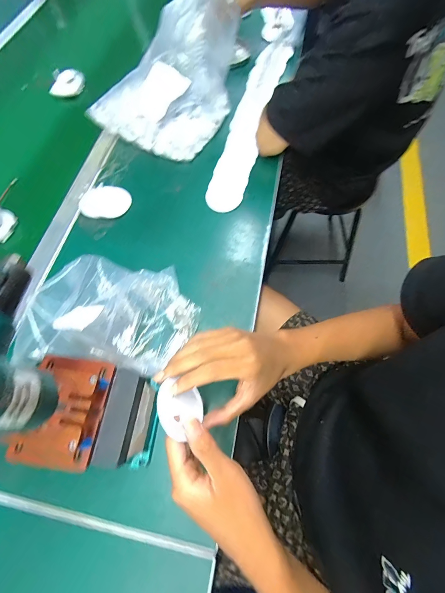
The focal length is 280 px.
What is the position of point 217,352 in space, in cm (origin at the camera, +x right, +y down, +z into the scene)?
(-0.5, 5.8, 29.5)

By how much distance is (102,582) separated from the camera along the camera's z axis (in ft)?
1.185

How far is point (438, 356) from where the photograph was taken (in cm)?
26.2

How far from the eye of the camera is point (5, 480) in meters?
0.350

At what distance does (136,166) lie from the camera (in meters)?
0.562

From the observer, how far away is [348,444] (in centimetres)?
35.4

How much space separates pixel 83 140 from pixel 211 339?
27.41 inches

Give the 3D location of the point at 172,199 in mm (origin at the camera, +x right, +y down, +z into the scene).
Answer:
(-93, -180, 530)

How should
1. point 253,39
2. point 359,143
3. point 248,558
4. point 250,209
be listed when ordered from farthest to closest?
point 253,39
point 359,143
point 250,209
point 248,558

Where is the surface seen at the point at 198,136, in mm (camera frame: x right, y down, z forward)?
(-49, -325, 579)

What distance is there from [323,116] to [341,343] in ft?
1.436

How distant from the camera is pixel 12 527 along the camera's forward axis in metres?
0.373

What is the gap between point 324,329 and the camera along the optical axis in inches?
15.14

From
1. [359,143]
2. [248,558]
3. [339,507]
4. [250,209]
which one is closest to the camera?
[248,558]

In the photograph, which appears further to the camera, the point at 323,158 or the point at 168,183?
the point at 323,158

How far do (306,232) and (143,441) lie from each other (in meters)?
1.281

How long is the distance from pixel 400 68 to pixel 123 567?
881mm

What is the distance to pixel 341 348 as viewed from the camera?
1.268 feet

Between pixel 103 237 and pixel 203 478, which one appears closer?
pixel 203 478

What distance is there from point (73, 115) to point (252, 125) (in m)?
0.447

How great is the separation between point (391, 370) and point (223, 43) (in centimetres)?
69.6

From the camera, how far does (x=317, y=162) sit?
0.679m
